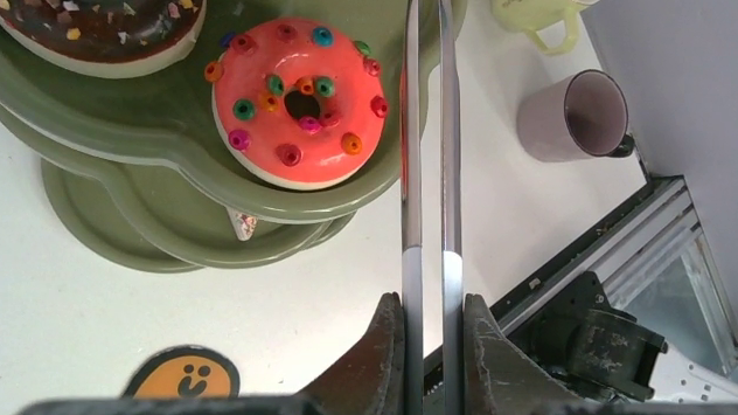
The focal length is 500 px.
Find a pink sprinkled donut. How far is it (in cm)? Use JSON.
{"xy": [298, 99], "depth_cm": 19.4}
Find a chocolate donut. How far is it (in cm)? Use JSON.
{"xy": [105, 18], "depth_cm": 16.8}
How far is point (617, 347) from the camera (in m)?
0.459
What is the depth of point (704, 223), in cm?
72.2
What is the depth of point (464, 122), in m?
0.541
